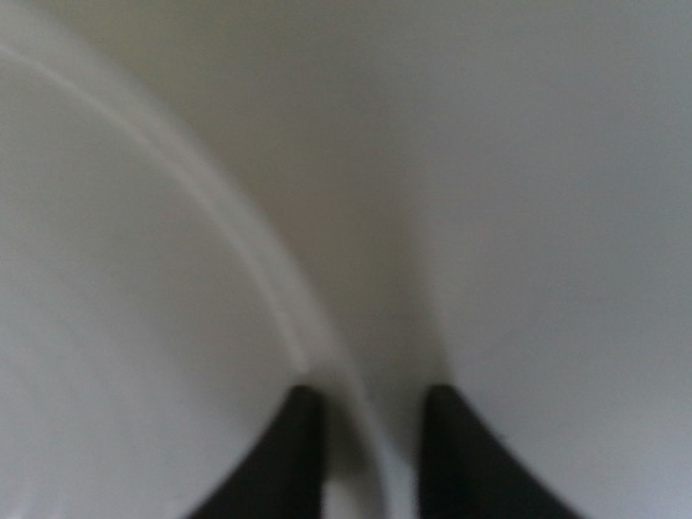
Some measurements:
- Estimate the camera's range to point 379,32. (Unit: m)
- 0.101 metres from the camera.
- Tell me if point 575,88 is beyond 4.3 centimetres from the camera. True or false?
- true
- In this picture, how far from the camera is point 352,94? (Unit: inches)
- 4.1 inches from the camera.
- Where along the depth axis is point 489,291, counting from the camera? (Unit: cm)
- 11.1 centimetres, roughly.
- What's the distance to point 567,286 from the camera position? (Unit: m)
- 0.110 metres or so.
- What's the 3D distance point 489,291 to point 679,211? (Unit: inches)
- It comes to 1.3 inches.
